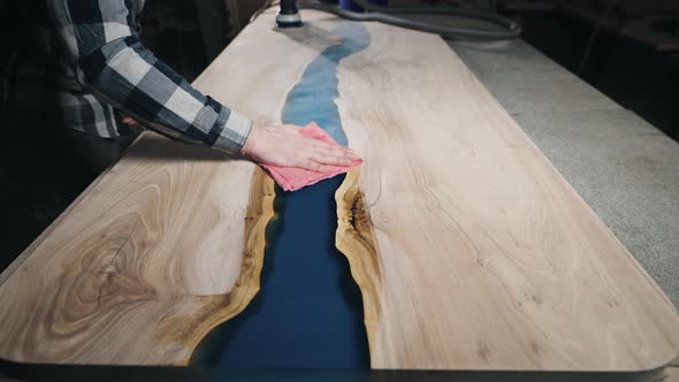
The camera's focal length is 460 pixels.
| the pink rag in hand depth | 75.9 centimetres |
